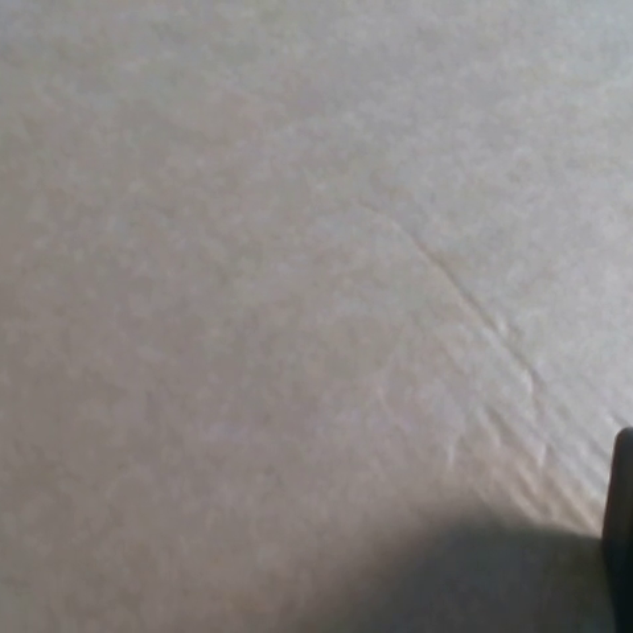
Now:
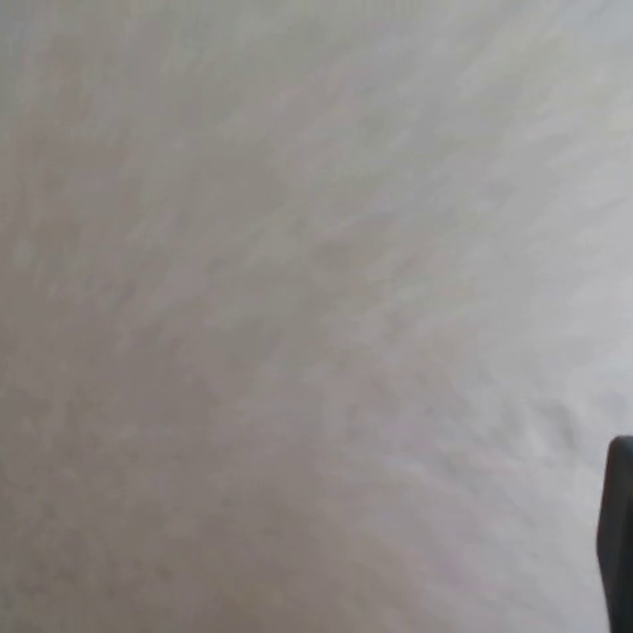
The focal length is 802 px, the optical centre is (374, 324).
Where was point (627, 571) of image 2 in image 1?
on the gripper
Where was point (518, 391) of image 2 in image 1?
out of view
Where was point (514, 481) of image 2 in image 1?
out of view
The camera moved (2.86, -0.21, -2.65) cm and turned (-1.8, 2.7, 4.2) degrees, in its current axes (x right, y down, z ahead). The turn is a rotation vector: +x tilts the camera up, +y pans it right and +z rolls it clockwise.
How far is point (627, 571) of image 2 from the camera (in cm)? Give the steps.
Match in image 1: it moves with the camera, so can't triangulate
Depth ≈ 10.5 cm
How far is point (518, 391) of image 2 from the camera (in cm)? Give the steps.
Match in image 1: out of view, so can't triangulate
Depth ≈ 30.7 cm
